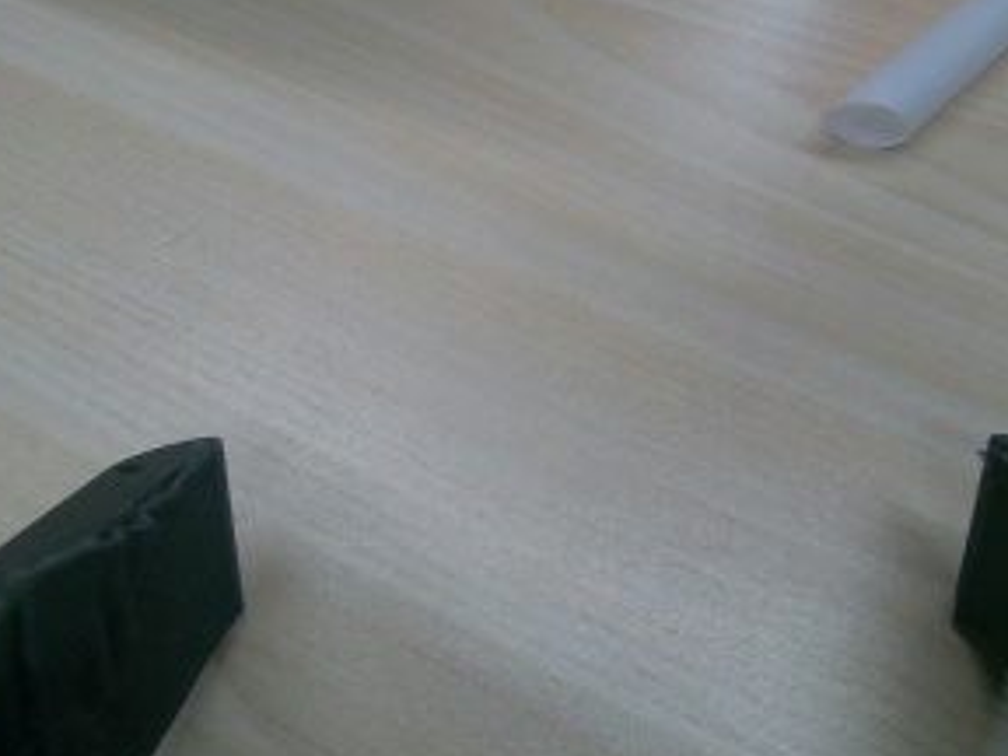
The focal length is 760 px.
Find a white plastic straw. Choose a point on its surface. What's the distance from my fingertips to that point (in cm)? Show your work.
Where the fingertips would meet: pixel (583, 464), depth ≈ 11.2 cm
White plastic straw: pixel (904, 96), depth ≈ 13.2 cm
Ahead = object depth - fingertip depth = 13.2 - 11.2 = 2.0 cm
Right of the fingertips ≈ 5.8 cm
Down from the fingertips ≈ -6.3 cm
Total distance = √(ahead² + right² + down²) = √(2.0² + 5.8² + (-6.3)²) = 8.8 cm
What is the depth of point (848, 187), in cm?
13.0
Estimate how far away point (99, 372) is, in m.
0.114
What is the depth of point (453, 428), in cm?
11.0
